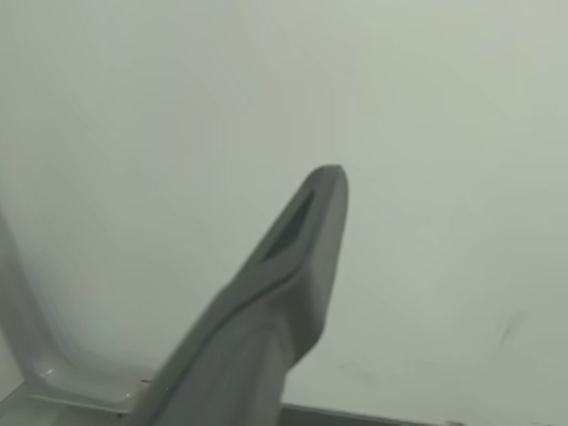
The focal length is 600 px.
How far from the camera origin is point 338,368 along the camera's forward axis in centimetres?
67.5

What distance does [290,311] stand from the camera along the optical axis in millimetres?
87

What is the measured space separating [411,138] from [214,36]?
0.19m

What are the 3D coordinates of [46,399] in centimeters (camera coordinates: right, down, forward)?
(-27.8, 22.4, 83.4)

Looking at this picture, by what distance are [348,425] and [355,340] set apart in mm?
130

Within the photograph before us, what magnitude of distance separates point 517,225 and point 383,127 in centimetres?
14.0

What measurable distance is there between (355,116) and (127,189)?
28.4 centimetres

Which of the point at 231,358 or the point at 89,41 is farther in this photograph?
the point at 89,41

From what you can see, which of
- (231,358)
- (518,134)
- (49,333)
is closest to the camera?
(231,358)

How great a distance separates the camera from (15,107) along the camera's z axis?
2.287 feet

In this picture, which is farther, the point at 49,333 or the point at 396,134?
the point at 49,333

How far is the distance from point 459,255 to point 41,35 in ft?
1.47

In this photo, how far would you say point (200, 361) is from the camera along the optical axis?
0.08 m

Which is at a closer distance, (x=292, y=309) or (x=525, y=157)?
(x=292, y=309)

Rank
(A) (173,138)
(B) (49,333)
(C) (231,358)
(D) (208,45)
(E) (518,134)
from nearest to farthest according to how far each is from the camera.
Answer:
(C) (231,358)
(E) (518,134)
(D) (208,45)
(A) (173,138)
(B) (49,333)

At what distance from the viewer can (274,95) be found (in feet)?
1.75

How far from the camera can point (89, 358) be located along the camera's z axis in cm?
85.6

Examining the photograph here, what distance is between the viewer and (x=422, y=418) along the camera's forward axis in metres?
0.66

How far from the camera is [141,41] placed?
22.63 inches

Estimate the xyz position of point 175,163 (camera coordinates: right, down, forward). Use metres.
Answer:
(-0.102, -0.049, 0.631)

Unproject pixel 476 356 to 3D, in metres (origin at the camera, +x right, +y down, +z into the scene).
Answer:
(0.186, 0.141, 0.577)

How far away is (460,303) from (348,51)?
25.4cm

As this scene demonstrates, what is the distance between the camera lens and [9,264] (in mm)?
801
